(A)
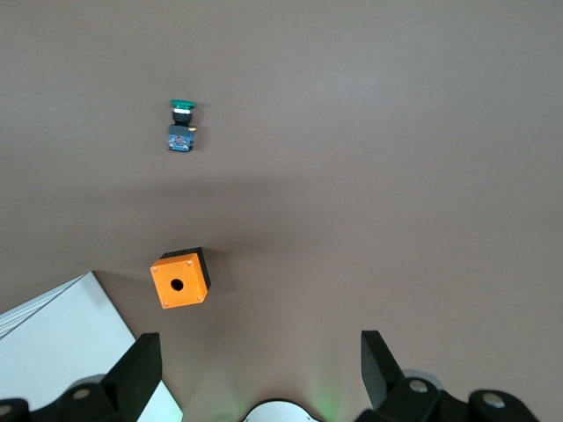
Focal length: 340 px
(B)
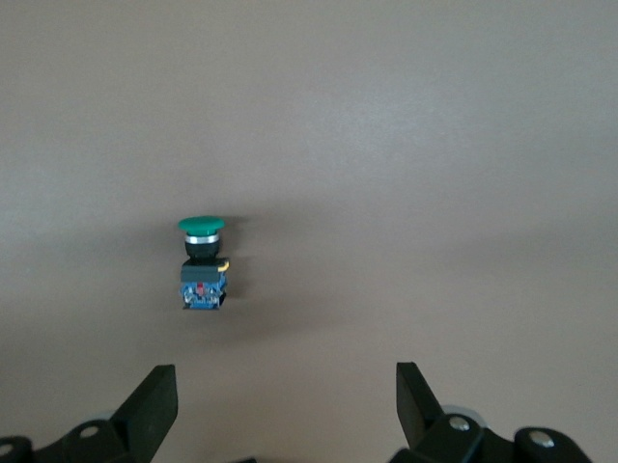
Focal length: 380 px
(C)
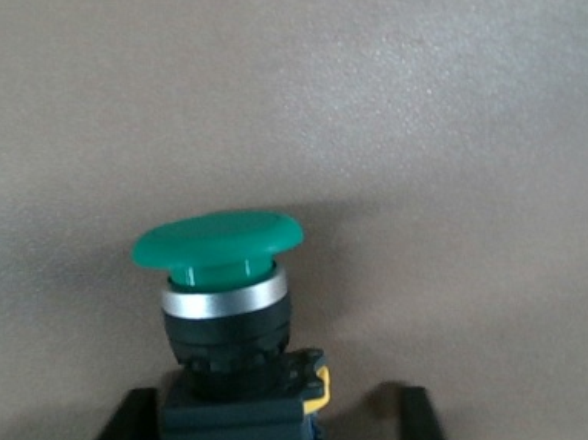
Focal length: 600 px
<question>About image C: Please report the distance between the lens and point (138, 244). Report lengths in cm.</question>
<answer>Its depth is about 13.4 cm.</answer>
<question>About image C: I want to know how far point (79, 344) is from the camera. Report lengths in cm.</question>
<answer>Somewhere near 15.9 cm.</answer>
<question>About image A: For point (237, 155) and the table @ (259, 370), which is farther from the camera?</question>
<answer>The table @ (259, 370), I'd say.</answer>
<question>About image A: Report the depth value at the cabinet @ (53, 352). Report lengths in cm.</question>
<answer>Close to 46.7 cm.</answer>
